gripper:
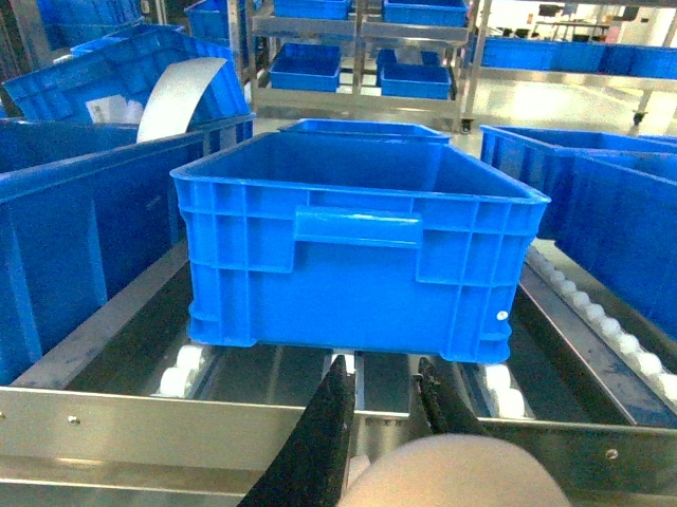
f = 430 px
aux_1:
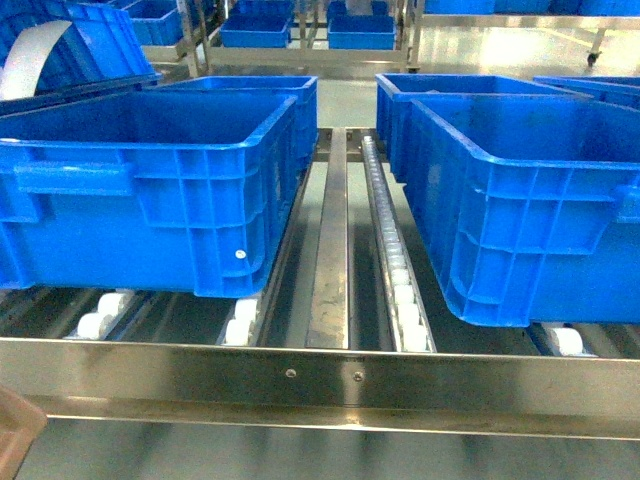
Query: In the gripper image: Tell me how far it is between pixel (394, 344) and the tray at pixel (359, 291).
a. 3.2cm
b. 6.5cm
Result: b
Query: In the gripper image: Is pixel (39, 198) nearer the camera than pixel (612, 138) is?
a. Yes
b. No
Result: a
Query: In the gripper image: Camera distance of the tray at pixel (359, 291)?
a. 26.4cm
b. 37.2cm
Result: b
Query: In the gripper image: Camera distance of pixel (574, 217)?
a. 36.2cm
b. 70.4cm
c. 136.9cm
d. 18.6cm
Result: b
